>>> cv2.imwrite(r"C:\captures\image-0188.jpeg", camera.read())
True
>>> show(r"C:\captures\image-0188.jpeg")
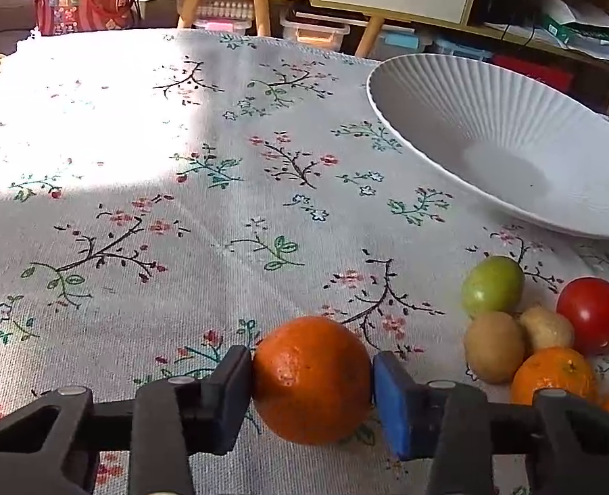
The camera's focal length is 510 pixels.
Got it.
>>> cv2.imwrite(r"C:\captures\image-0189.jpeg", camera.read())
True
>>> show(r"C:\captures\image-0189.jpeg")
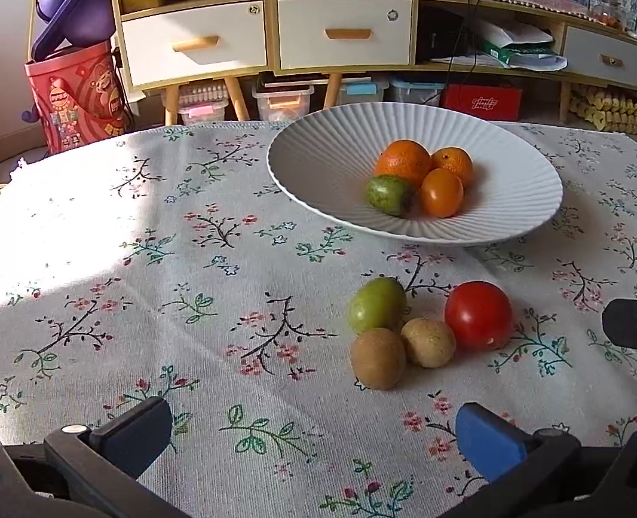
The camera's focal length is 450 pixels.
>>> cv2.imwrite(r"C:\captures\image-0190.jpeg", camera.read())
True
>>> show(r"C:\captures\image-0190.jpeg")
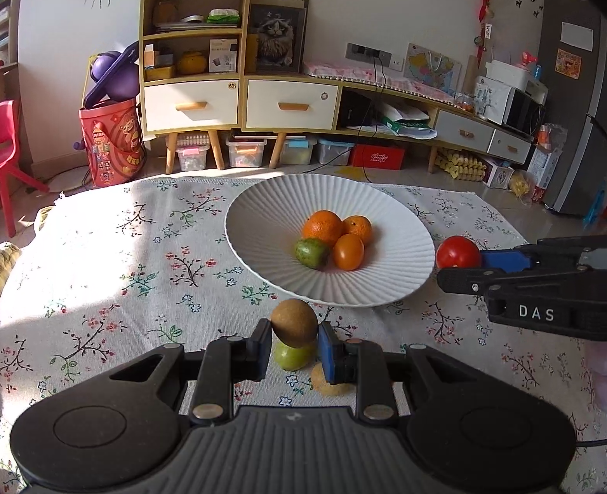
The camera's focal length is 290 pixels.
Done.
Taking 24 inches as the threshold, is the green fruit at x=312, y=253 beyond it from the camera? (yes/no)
no

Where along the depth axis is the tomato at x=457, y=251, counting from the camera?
roughly 7.0 inches

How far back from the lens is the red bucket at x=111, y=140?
roughly 35.1 inches

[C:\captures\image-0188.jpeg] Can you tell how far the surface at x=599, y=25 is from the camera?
roughly 45.2 inches

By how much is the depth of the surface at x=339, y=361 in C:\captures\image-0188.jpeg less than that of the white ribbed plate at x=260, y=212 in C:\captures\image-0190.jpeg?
6.4 inches

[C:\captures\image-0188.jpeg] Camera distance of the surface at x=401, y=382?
roughly 4.6 inches

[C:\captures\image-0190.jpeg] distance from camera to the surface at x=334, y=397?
roughly 7.3 inches

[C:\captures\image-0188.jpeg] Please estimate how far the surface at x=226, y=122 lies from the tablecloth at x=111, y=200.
roughly 4.2 inches

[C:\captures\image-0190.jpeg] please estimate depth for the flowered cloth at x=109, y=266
roughly 9.6 inches

